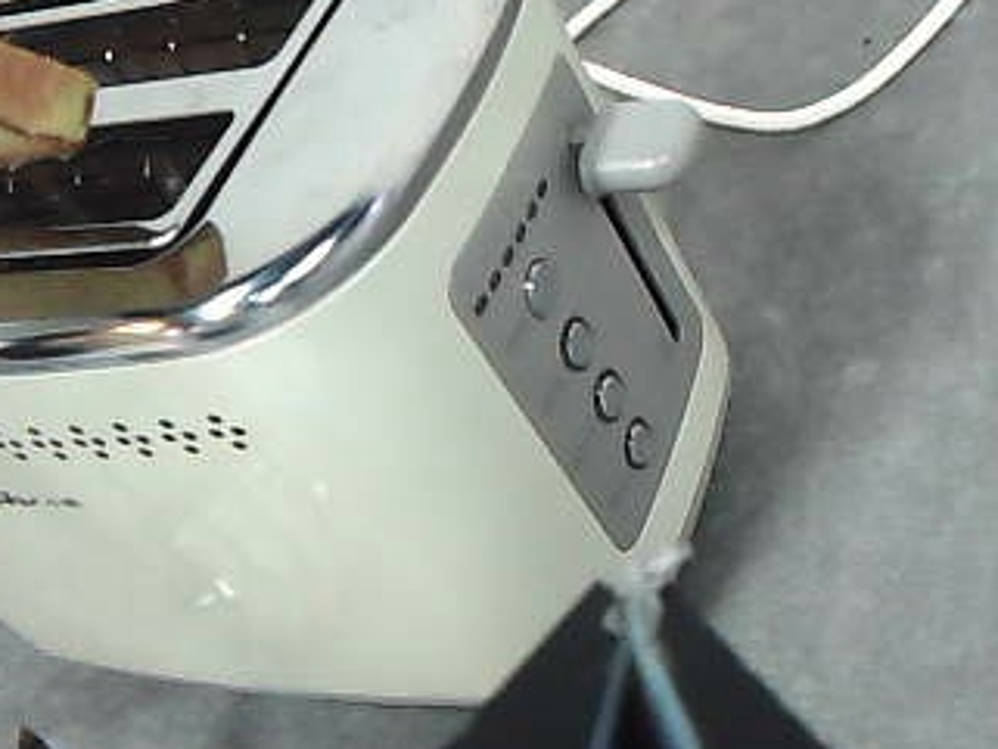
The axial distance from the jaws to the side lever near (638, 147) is 0.22m.
